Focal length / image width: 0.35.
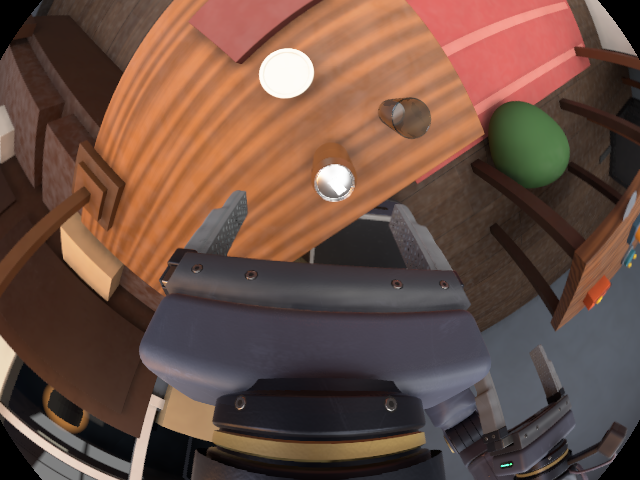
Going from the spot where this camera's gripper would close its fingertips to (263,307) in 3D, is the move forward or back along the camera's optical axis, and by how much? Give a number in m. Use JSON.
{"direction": "back", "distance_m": 0.100}

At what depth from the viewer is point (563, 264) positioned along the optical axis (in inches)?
54.71

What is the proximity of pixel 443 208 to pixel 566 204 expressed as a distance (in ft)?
4.45

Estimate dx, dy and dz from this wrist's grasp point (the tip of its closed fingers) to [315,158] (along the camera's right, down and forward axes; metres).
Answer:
(-0.007, -0.099, 0.158)

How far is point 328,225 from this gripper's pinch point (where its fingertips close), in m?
0.31

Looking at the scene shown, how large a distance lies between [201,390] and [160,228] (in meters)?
0.59

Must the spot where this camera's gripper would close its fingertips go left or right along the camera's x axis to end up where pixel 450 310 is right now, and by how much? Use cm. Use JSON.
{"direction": "right", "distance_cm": 4.6}

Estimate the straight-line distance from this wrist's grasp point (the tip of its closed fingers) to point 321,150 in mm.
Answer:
202

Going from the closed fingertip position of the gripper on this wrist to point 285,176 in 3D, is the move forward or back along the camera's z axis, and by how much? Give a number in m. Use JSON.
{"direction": "forward", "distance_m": 0.247}

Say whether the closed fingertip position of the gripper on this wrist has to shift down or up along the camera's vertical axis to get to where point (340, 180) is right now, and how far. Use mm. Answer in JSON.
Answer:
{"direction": "up", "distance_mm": 54}

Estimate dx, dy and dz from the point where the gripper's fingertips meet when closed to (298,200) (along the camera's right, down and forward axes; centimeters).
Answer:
(-4.4, -5.6, 27.8)

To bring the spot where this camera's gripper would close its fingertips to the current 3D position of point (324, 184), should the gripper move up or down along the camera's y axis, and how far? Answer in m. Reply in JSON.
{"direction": "up", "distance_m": 0.049}

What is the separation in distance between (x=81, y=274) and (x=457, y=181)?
71.97 inches

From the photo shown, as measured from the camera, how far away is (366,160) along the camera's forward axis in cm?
38.9

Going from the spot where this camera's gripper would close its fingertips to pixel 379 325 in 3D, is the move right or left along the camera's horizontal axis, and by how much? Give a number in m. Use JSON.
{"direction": "right", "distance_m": 0.017}

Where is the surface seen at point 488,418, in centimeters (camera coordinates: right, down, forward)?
(15.9, 16.8, 11.5)

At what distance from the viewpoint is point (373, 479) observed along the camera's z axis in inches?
0.79

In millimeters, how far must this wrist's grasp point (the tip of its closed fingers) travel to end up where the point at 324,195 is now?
139

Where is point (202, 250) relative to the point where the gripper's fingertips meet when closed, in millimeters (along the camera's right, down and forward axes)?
(-57, 29, -65)

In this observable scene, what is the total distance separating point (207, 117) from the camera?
1.089ft
